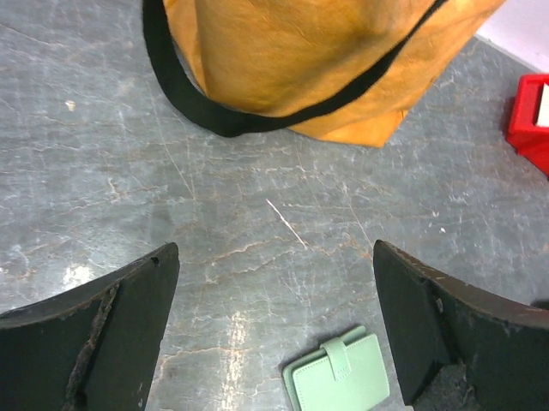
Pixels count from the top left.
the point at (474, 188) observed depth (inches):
19.5
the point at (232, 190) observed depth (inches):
13.6
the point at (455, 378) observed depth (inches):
3.2
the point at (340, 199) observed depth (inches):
15.6
